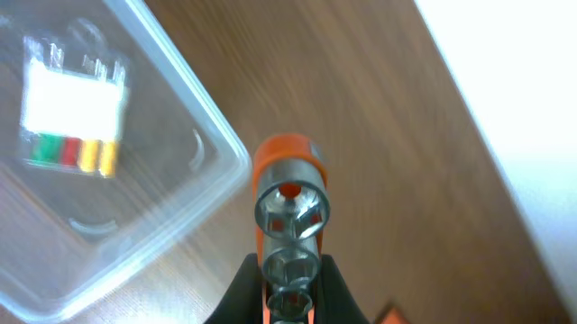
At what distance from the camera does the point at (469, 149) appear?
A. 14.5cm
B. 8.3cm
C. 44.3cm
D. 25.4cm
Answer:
C.
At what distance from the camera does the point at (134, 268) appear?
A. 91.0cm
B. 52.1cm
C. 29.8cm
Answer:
C.
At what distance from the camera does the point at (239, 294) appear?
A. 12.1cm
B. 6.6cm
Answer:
B.
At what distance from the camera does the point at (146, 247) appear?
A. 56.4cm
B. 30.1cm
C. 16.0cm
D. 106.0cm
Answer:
B.
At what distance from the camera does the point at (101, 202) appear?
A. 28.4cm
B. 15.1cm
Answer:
A.
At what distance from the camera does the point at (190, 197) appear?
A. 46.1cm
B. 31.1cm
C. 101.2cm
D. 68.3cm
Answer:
B.
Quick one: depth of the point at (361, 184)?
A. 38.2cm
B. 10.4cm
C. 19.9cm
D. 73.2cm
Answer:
A.
